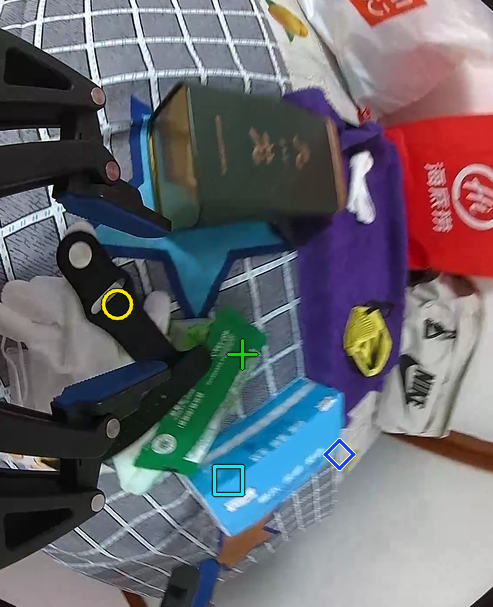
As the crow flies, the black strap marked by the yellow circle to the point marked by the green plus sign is 10.1 centimetres.
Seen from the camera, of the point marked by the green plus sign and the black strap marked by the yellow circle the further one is the point marked by the green plus sign.
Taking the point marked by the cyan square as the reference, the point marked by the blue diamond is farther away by 22.9 centimetres.
